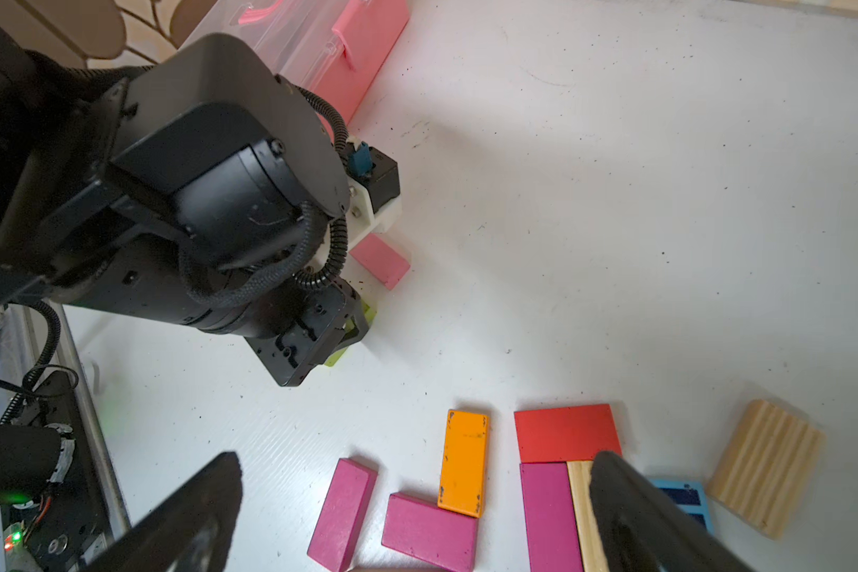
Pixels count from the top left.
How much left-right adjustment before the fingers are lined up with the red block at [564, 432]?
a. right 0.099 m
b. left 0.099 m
a.
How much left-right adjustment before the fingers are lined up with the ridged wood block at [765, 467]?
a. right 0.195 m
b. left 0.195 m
a.
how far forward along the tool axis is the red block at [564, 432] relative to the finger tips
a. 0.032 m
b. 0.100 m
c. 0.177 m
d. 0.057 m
b.
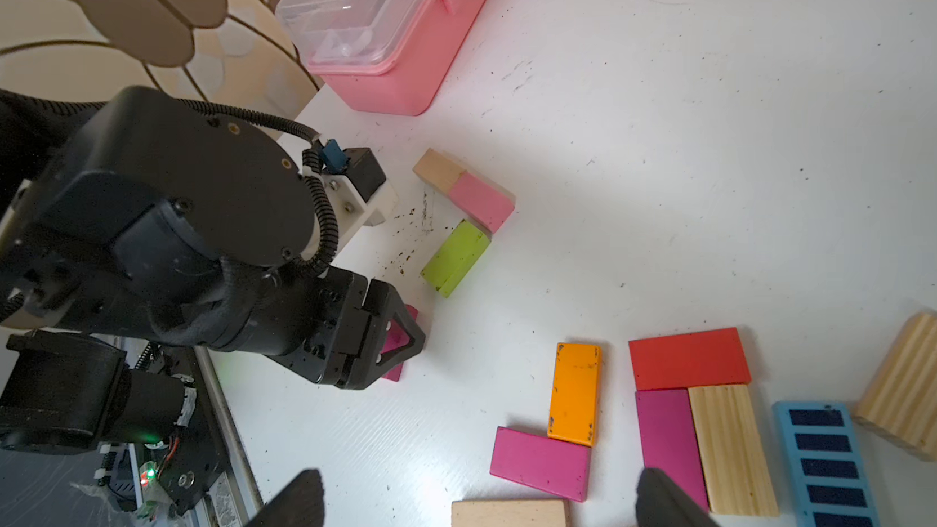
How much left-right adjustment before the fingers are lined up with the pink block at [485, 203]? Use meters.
right 0.010 m
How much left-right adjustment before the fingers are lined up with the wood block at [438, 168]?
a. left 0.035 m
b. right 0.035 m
a.
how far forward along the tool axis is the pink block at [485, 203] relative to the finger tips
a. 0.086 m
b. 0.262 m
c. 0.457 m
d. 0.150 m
b.
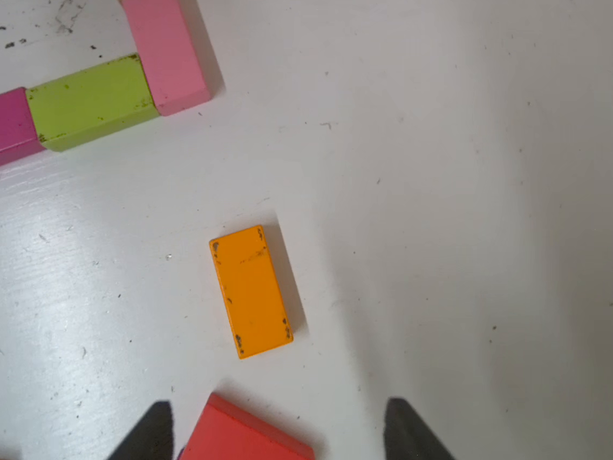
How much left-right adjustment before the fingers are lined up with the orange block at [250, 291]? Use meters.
left 0.012 m
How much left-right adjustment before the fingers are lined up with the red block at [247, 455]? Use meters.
left 0.012 m
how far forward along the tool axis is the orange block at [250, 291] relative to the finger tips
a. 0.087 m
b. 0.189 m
a.
